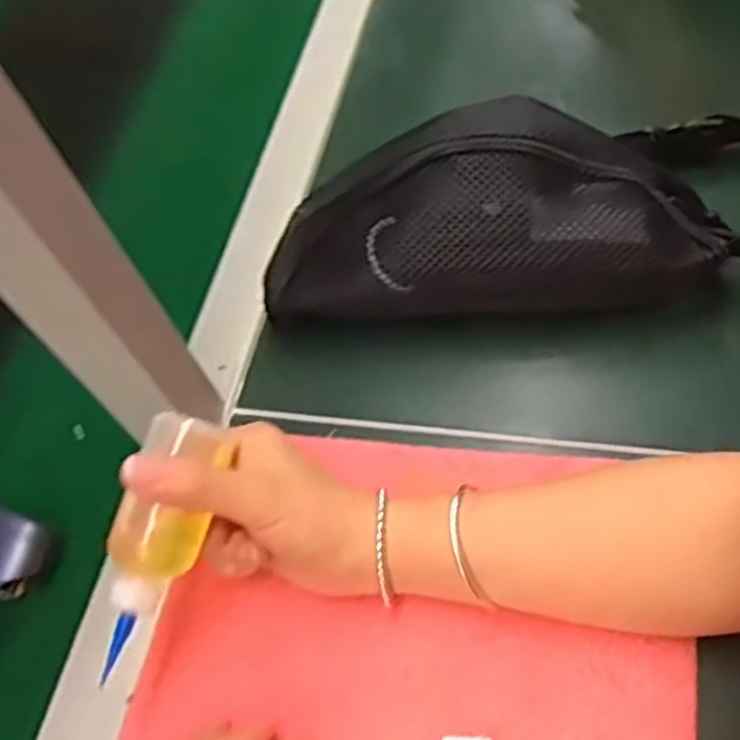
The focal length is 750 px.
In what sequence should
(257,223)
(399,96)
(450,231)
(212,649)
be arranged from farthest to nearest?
(399,96)
(257,223)
(450,231)
(212,649)

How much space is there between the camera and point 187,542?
0.348 meters

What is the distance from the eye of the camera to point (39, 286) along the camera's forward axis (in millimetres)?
360

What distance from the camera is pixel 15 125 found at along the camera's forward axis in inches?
12.73

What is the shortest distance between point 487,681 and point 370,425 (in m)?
0.168

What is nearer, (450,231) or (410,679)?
(410,679)

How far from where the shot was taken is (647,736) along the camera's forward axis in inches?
12.62

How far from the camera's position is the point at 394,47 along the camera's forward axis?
676 millimetres

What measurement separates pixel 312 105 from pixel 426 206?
205 millimetres

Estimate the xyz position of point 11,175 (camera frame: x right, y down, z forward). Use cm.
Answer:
(-12.4, -6.6, 31.9)

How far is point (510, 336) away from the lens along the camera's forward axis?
1.550ft

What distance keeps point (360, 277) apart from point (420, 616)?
0.693ft

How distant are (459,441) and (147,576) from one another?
0.574ft

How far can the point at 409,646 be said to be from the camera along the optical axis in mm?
366

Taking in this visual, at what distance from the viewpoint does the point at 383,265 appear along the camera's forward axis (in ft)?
1.566

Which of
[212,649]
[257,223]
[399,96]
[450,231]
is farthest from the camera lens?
[399,96]

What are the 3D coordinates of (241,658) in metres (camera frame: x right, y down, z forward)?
(-0.064, 0.148, 0.387)

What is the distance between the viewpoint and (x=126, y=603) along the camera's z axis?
1.124ft

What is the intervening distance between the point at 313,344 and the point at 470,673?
22.6 centimetres

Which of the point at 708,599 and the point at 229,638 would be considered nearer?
the point at 708,599

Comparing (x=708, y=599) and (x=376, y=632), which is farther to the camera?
(x=376, y=632)

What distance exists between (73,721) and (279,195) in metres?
0.364

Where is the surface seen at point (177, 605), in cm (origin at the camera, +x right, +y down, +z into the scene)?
(-10.0, 12.7, 41.5)
